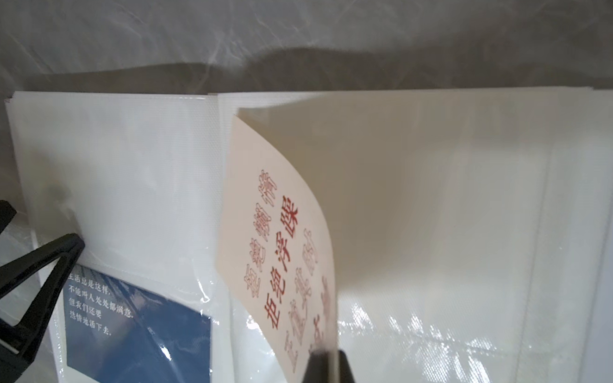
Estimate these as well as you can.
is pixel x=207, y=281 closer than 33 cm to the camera Yes.
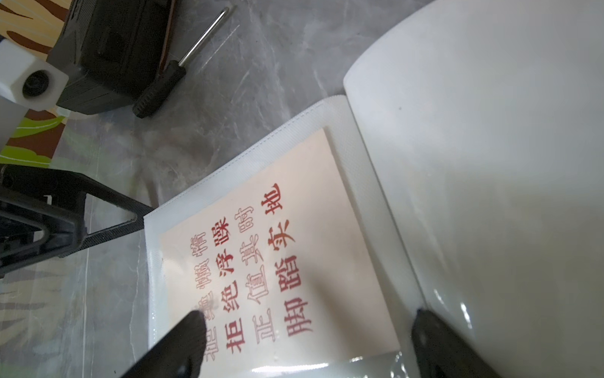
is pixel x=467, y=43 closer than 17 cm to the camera Yes.
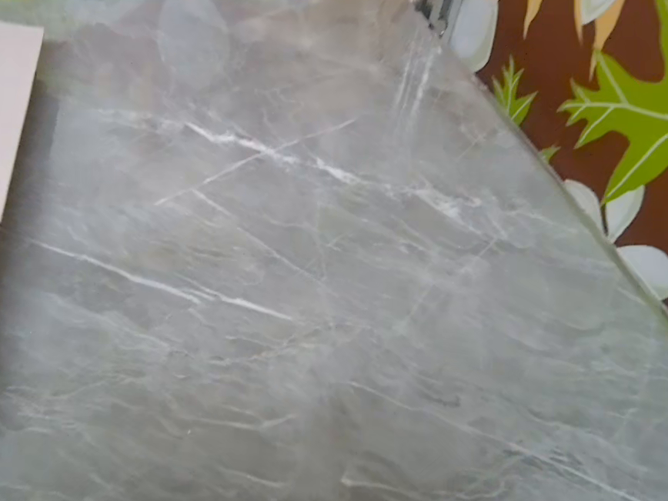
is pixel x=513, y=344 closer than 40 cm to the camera Yes.
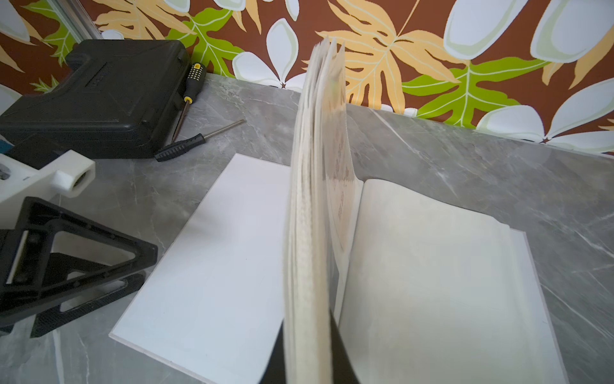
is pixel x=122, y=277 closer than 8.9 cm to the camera No.
